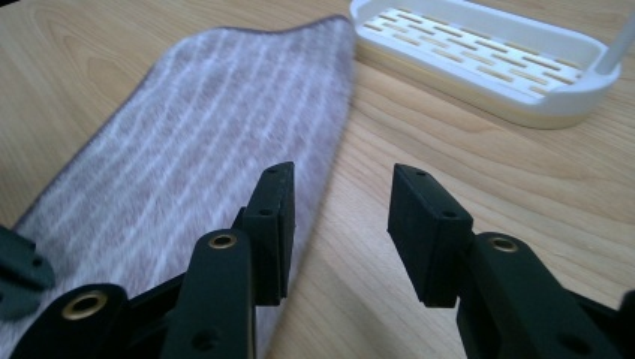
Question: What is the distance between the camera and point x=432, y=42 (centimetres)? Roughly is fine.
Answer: 22 cm

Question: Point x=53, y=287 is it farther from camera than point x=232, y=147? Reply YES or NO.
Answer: NO

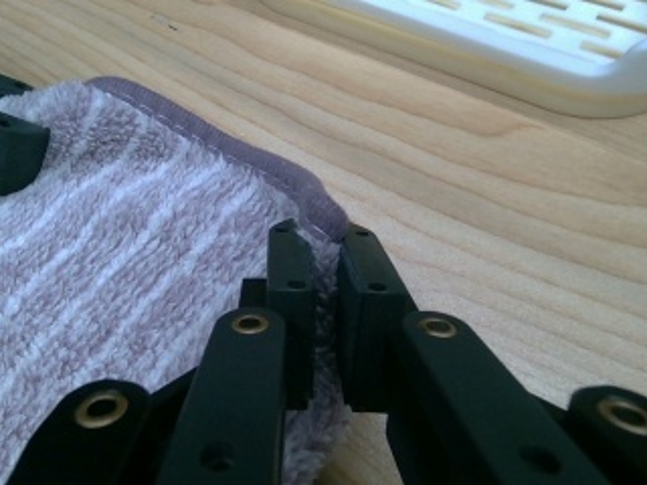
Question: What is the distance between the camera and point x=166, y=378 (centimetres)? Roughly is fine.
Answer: 9 cm

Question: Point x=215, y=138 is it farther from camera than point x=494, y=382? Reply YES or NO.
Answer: YES

